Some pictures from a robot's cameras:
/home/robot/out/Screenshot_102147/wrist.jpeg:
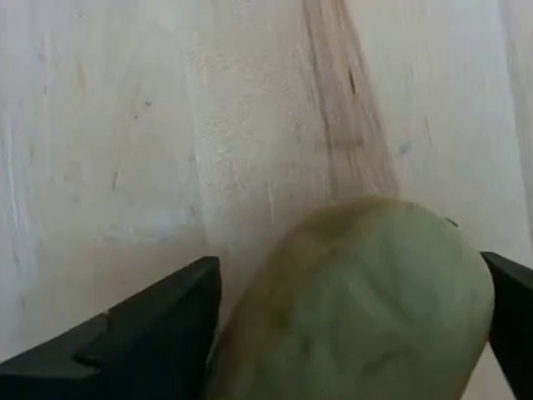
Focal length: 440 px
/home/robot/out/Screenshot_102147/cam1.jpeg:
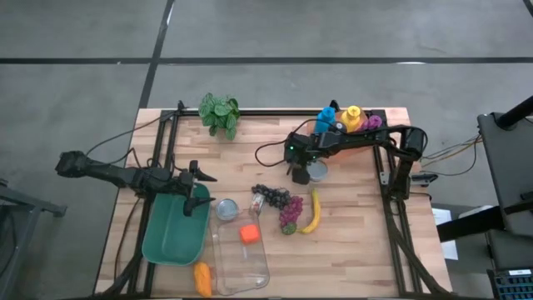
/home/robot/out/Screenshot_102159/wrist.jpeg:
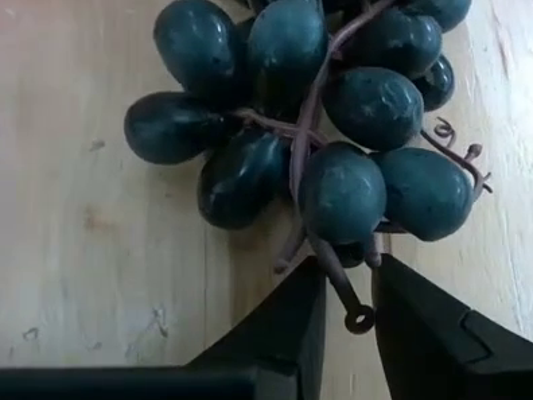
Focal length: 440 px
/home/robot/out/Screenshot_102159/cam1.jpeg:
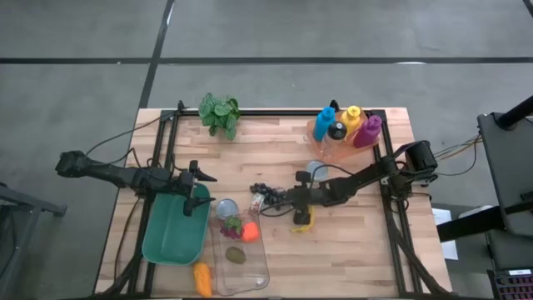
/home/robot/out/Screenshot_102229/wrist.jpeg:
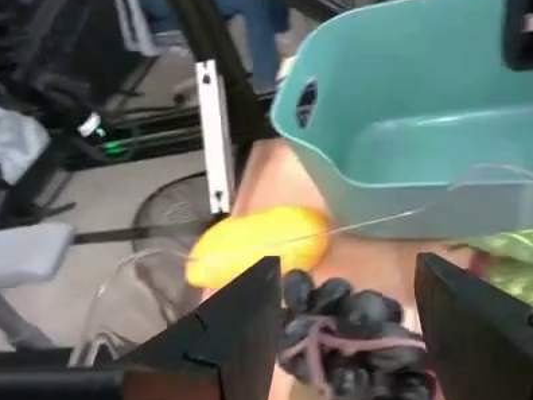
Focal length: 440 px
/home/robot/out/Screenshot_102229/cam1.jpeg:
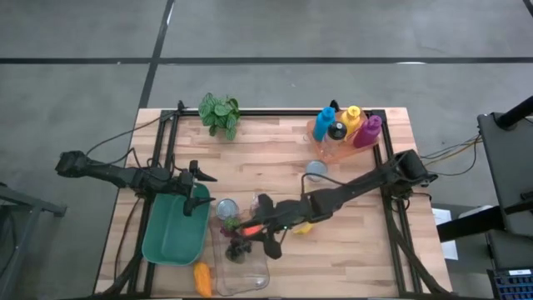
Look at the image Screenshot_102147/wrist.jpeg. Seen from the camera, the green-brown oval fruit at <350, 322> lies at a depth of 8.7 cm.
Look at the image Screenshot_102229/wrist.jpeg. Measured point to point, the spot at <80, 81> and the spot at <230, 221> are 32.7 cm apart.
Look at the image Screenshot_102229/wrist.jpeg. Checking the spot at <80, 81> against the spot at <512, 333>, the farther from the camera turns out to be the spot at <80, 81>.
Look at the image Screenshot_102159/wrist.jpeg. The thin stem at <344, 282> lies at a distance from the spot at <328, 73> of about 5.1 cm.
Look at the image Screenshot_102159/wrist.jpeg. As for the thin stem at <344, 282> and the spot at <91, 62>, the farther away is the spot at <91, 62>.
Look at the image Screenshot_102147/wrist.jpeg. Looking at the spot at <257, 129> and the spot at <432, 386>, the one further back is the spot at <257, 129>.
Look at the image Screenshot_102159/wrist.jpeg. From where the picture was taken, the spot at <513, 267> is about 12.6 cm away.
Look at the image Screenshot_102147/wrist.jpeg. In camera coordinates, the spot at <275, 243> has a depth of 11.7 cm.
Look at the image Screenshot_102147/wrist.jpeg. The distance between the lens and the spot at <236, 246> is 11.8 cm.
